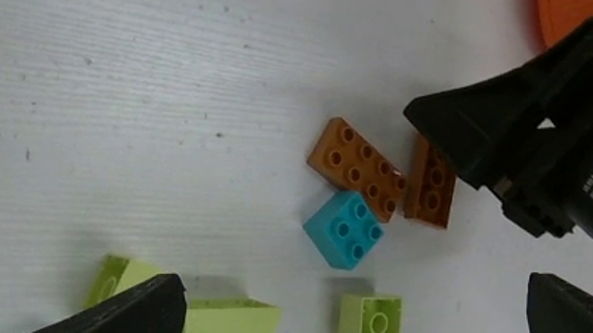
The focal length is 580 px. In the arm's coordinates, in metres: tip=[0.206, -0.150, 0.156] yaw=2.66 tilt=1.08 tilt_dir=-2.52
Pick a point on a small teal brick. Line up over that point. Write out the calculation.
Small teal brick: at (345, 230)
Going straight down, the gripper lands at: (149, 264)
Gap right in the image: about 0.098 m
Gap up in the image: about 0.015 m
Image right, in the arm's axes = (cos(yaw), sin(yaw)) = (cos(2.66), sin(2.66)) = (-0.886, 0.463)
Image up, in the arm's axes = (-sin(yaw), cos(yaw)) = (-0.463, -0.886)
Move = gap right * image right + gap up * image up = 0.098 * (-0.886, 0.463) + 0.015 * (-0.463, -0.886) = (-0.094, 0.032) m
Goal = tip + move = (0.206, -0.150) + (-0.094, 0.032) = (0.112, -0.118) m
Length of the move = sqrt((-0.094)^2 + 0.032^2) = 0.099 m
Lined up to begin with (within 0.02 m)? 0.099 >= 0.02, so no
